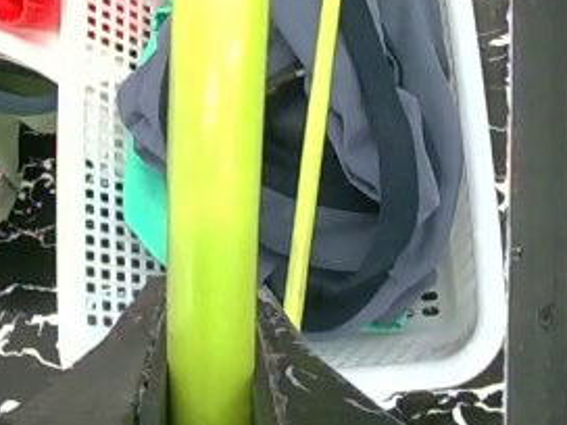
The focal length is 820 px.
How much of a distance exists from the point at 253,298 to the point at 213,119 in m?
0.024

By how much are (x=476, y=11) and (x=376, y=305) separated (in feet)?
0.766

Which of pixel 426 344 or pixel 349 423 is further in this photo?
pixel 426 344

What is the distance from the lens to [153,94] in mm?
476

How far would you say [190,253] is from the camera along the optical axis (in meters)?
0.102

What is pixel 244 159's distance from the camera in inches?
4.03

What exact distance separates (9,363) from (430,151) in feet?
1.260

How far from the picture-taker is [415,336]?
0.498m

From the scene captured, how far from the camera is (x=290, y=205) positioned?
46.3 centimetres

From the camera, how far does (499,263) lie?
41.4 centimetres

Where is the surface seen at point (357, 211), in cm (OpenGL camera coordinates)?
(4.1, 0.1, -46.0)

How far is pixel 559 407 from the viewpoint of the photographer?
1.629 feet

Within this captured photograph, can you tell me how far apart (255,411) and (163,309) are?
30 mm

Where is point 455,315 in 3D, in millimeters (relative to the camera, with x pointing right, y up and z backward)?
(99, -60, -482)

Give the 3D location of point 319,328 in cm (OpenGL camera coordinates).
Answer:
(2.0, -6.7, -47.4)

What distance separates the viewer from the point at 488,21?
1.826 ft

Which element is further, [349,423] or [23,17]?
[23,17]

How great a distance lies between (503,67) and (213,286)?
0.483 metres

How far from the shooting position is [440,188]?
413 mm

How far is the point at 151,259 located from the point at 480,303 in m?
0.241
